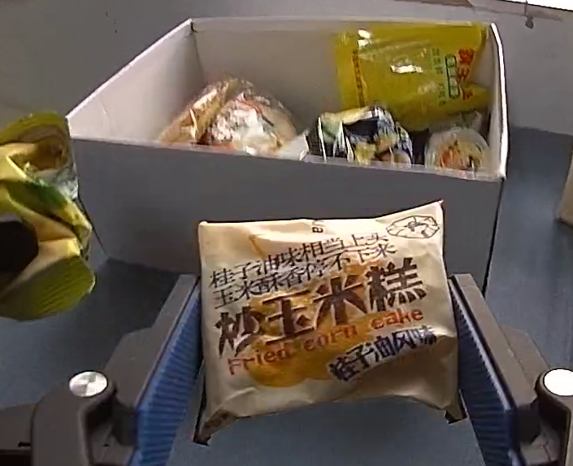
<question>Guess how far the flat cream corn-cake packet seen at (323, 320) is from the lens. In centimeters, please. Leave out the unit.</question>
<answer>10.8</answer>
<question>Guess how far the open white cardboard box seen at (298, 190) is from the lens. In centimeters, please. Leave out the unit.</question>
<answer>27.0</answer>
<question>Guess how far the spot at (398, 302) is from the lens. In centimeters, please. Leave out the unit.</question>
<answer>10.7</answer>
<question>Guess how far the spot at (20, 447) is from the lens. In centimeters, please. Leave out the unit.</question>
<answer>7.2</answer>
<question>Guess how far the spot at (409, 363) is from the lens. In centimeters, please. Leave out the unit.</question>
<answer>10.3</answer>
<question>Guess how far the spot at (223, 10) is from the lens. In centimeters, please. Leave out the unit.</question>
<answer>52.9</answer>
